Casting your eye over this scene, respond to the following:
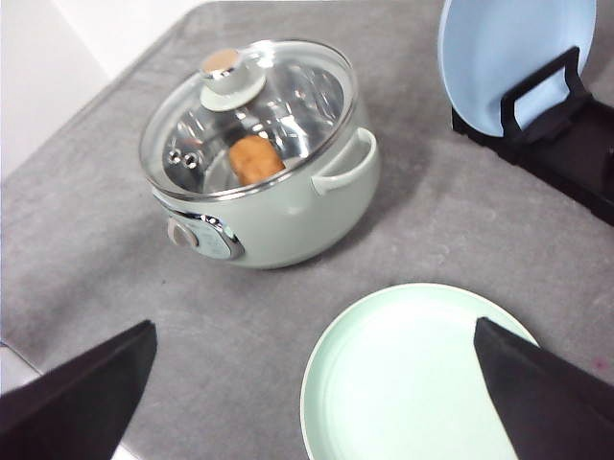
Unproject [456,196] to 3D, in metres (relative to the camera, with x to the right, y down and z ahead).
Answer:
(0.156, -0.035, 0.480)

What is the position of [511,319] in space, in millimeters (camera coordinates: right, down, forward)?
(162, 75, 359)

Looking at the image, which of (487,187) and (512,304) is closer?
(512,304)

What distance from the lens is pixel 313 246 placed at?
44.4 centimetres

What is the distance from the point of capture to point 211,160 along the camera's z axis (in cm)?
52.1

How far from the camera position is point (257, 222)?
403 millimetres

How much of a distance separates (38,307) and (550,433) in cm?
63.4

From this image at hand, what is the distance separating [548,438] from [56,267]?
0.659m

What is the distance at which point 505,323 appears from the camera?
0.361 m

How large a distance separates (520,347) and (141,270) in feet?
1.742

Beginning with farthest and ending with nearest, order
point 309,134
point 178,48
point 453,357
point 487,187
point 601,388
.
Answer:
point 178,48, point 309,134, point 487,187, point 453,357, point 601,388

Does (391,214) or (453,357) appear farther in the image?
(391,214)

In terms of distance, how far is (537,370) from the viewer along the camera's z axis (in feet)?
0.278

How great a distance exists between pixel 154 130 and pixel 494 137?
37.9cm

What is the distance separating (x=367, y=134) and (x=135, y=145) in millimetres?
487

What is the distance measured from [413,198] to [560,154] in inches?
6.26

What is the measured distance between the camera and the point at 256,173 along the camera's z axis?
17.92 inches

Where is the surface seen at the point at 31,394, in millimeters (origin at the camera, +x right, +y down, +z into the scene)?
(-50, 29, 76)

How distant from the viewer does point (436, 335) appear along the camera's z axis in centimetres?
38.7

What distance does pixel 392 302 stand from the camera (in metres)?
0.406

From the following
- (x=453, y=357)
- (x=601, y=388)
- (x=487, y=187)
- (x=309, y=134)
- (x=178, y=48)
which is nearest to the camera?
(x=601, y=388)

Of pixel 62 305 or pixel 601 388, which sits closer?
pixel 601 388

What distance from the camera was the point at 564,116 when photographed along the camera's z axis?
0.477 m
